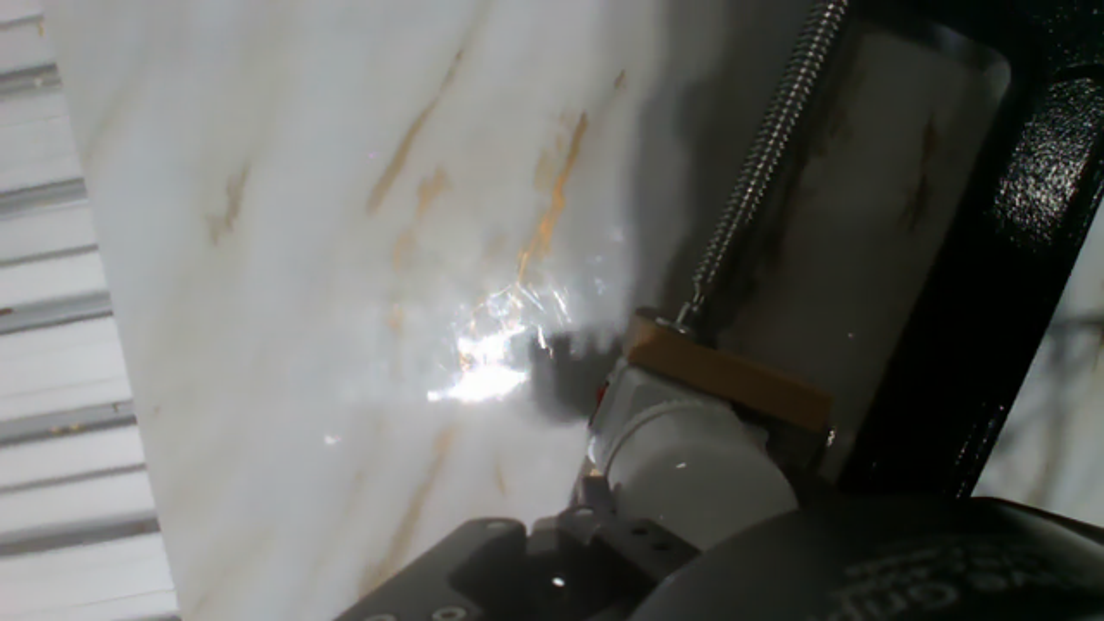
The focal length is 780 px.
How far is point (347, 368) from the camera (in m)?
0.309
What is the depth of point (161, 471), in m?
0.313
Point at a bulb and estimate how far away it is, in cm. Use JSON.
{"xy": [680, 475], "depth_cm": 19.3}
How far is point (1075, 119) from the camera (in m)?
0.289
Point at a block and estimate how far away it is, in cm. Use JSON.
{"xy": [733, 375], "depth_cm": 26.9}
